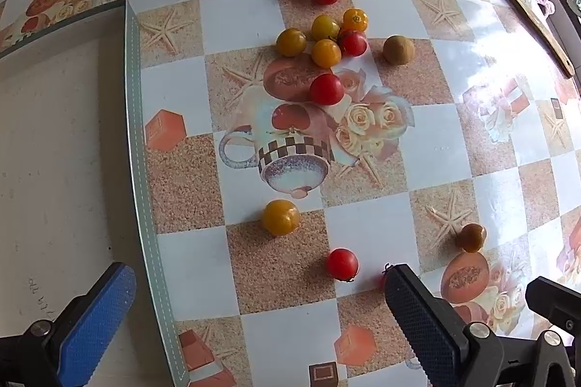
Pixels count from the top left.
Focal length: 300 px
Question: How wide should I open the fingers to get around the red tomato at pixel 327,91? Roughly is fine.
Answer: approx. 24 millimetres

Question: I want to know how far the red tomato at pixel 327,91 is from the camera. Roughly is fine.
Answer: approx. 193 millimetres

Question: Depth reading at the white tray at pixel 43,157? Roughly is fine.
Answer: approx. 198 millimetres

